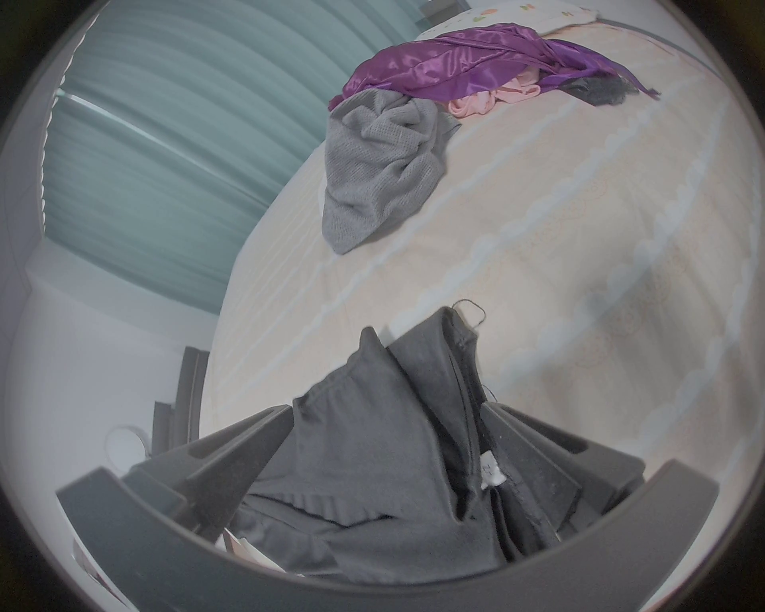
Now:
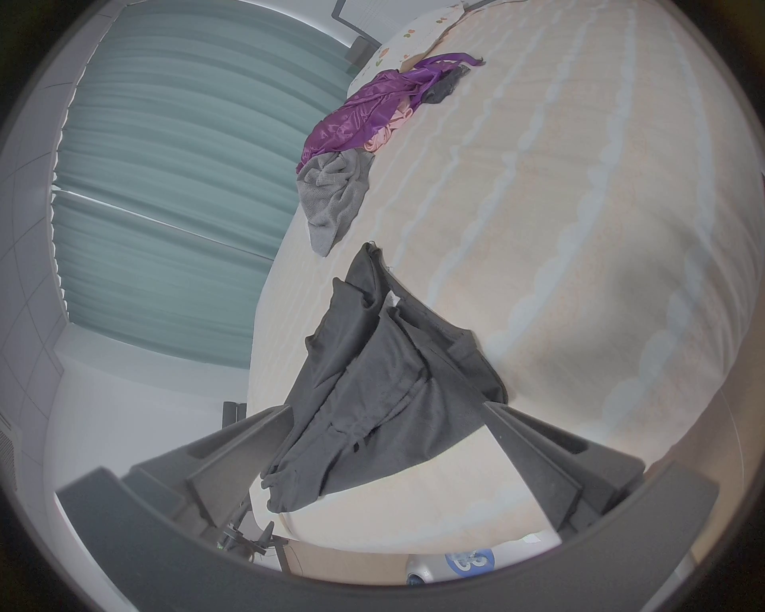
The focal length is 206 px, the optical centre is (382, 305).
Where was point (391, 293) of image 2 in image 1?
[486, 448]
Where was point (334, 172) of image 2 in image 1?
[401, 125]
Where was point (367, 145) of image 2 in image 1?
[453, 104]
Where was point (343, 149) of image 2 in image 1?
[418, 95]
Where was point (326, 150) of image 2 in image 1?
[392, 86]
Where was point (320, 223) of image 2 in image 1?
[348, 202]
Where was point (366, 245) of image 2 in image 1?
[448, 306]
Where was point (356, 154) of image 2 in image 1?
[436, 111]
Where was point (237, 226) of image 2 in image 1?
[238, 161]
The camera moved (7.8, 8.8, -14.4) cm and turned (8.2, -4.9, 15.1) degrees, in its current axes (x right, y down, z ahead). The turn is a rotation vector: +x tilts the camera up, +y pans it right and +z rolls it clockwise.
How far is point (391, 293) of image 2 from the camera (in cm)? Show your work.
In image 1: (486, 448)
Lens distortion: too large to triangulate
Depth by eye ≈ 22.2 cm
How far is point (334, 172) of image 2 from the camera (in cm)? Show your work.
In image 1: (401, 125)
Lens distortion: too large to triangulate
Depth by eye ≈ 34.1 cm
